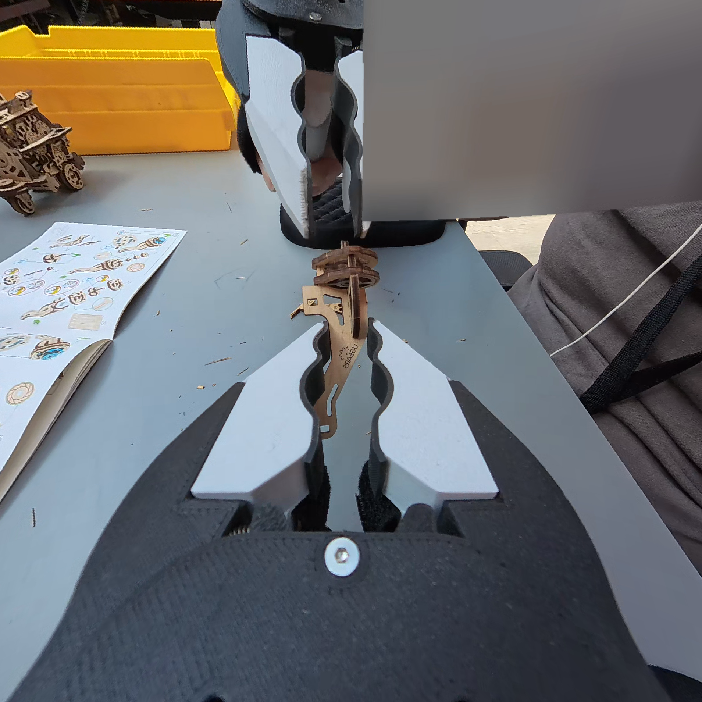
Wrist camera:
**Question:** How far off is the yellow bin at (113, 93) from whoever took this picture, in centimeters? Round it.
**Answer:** 37 cm.

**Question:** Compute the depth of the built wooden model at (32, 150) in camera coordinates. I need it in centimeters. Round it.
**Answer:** 31 cm.

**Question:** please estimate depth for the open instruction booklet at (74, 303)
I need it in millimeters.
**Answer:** 241 mm.

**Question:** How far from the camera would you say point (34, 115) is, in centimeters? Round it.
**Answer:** 32 cm.

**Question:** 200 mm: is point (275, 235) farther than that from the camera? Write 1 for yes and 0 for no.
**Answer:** 1

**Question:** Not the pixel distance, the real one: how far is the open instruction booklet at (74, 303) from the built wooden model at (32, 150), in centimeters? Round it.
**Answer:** 21 cm.

